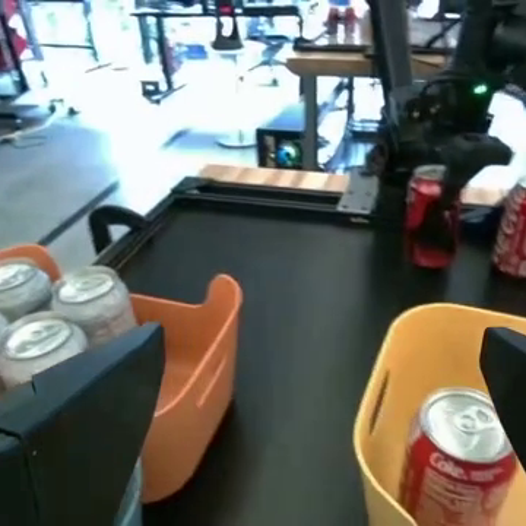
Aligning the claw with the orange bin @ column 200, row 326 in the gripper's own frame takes 3.8 inches to the left and 6.6 inches down.
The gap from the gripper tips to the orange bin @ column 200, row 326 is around 15.5 inches.
